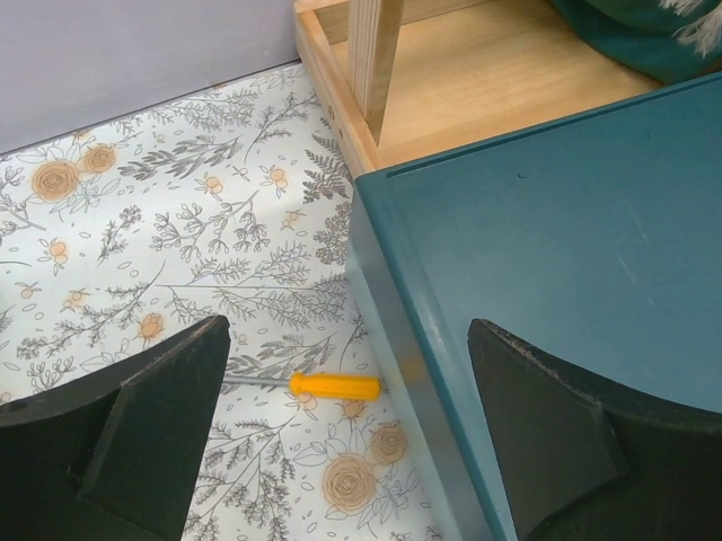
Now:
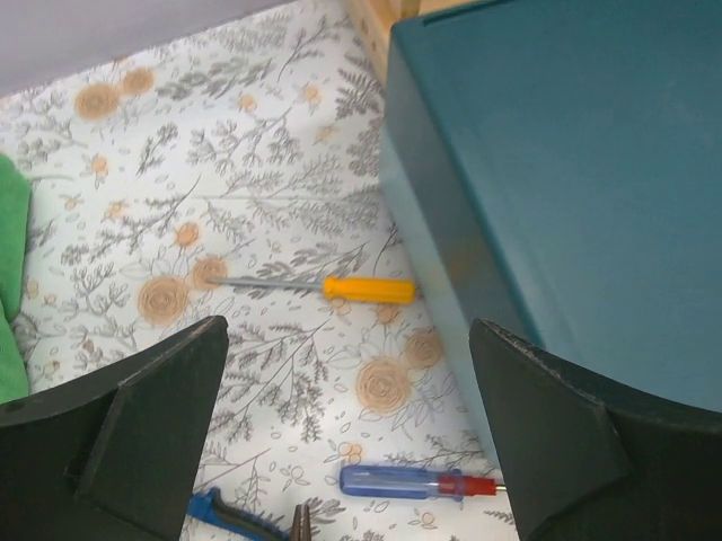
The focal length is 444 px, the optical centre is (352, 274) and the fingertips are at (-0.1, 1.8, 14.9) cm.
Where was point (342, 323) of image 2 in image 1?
[309, 418]
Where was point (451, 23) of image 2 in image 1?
[412, 173]
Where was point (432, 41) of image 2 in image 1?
[393, 190]
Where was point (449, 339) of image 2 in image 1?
[412, 433]
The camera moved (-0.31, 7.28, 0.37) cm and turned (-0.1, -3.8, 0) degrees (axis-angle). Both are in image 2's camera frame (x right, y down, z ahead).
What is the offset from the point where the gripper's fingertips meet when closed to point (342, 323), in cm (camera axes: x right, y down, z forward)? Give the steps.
Same point in image 1: (309, 418)
Lens distortion: small
Corrected for the turn = (309, 418) rotated by (0.1, 3.8, 0) degrees = (339, 417)
Shift in y = 417 - 323 = 94 px
Pixels from centre = 417 - 274 = 143 px
Depth = (focal length × move down - pixels from centre × move ahead) / shift = (444 × 7.28 - 143 × 0.37) / 94 = (3232.32 - 52.91) / 94 = 3179.41 / 94 = 33.8 cm
Right of the camera = (x - centre x) × depth / focal length = (342 - 352) × 33.8 / 444 = -0.8 cm
Down from the camera = (y - centre y) × depth / focal length = (323 - 274) × 33.8 / 444 = 3.7 cm
Offset = (right, down, depth) - fingertips = (-0.8, 3.7, 33.8) - (-0.1, 1.8, 14.9) = (-0.7, 1.9, 18.9) cm
Between the fingers? no
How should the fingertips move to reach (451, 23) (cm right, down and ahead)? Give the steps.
Same point in image 1: (412, 173)
Lens distortion: small
Corrected for the turn = (412, 173) rotated by (0.1, 3.8, 0) degrees = (442, 171)
Shift in y = 171 - 23 = 148 px
Pixels from centre = 171 - 274 = -103 px
Depth = (focal length × move down - pixels from centre × move ahead) / shift = (444 × 7.28 - (-103) × 0.37) / 148 = (3232.32 - (-38.11)) / 148 = 3270.43 / 148 = 22.1 cm
Right of the camera ≈ 5.0 cm
Down from the camera ≈ -12.7 cm
Offset = (right, down, depth) - fingertips = (5.0, -12.7, 22.1) - (-0.1, 1.8, 14.9) = (5.1, -14.5, 7.2) cm
Between the fingers? no
